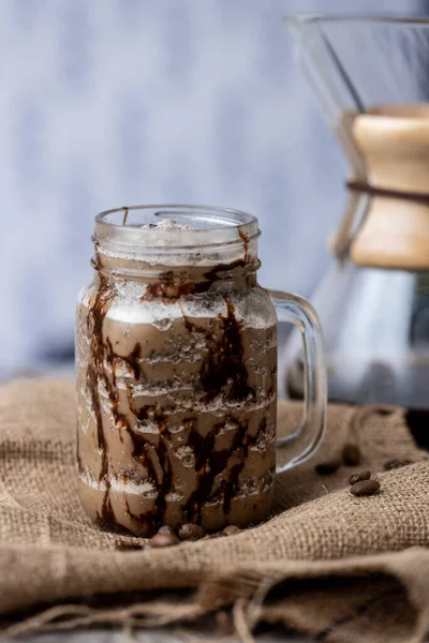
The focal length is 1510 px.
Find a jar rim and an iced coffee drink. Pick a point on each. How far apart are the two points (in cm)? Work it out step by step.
Jar rim: at (176, 238), depth ~ 60.4 cm
Iced coffee drink: at (176, 372), depth ~ 60.6 cm
Difference in the image plane ~ 5.4 cm
Depth difference = 60.6 - 60.4 = 0.2 cm
Straight-line distance = sqrt(difference in the image plane**2 + depth difference**2) = sqrt(5.4**2 + 0.2**2) = 5.4 cm
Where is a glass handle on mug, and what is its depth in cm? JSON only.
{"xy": [311, 374], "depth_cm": 67.5}
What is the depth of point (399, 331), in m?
0.79
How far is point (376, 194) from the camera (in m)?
0.78
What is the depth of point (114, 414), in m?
0.62
